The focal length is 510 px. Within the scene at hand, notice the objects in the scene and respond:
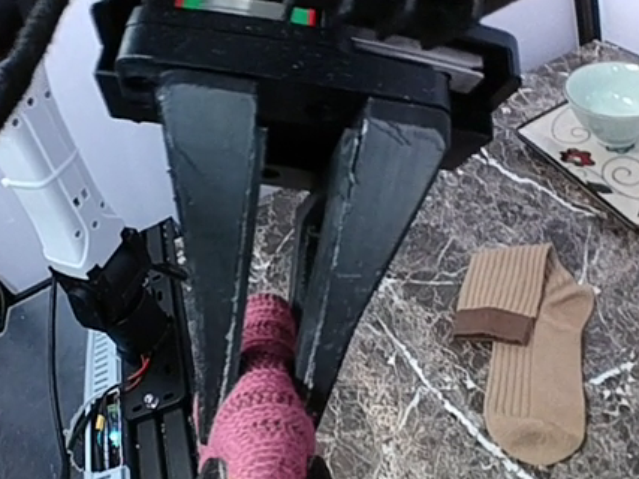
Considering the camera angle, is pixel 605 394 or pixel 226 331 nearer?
pixel 226 331

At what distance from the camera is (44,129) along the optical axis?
1.060 feet

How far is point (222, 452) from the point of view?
0.276ft

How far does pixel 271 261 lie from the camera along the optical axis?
0.561 m

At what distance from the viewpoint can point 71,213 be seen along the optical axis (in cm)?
36.8

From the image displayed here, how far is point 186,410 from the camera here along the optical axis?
1.478ft

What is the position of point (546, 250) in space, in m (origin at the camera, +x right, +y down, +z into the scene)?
(0.202, 0.011, 0.425)

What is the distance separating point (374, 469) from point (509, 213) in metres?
0.287

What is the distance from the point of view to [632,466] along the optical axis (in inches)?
11.41

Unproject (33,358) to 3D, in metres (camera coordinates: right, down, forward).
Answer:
(-0.352, 0.153, 0.557)

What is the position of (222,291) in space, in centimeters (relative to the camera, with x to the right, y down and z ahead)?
(-1.9, 1.0, 9.7)

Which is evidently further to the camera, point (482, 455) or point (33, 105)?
point (482, 455)

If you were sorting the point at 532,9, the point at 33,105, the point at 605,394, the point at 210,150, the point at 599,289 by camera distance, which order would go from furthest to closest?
the point at 532,9
the point at 599,289
the point at 605,394
the point at 33,105
the point at 210,150

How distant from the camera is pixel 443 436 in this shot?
1.180 ft

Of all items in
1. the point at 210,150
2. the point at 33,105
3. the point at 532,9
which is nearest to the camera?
the point at 210,150

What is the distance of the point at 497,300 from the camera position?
0.420 meters

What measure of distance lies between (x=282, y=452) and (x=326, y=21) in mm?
84

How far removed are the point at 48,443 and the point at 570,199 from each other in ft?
1.942

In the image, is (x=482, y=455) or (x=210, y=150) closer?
(x=210, y=150)

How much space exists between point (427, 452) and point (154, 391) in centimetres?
26.1

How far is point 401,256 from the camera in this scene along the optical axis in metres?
0.507

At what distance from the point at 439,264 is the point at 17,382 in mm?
508

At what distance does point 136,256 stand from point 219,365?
37.9 centimetres
